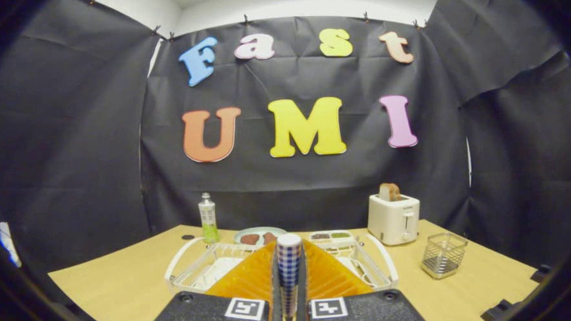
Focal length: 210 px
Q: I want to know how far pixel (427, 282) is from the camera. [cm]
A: 28.1
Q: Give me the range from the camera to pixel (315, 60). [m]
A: 0.955
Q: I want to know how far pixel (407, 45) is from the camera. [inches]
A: 35.8
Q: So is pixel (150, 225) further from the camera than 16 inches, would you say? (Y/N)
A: Y
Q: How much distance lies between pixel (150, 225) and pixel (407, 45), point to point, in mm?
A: 1907
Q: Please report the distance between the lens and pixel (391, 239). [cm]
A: 53.7
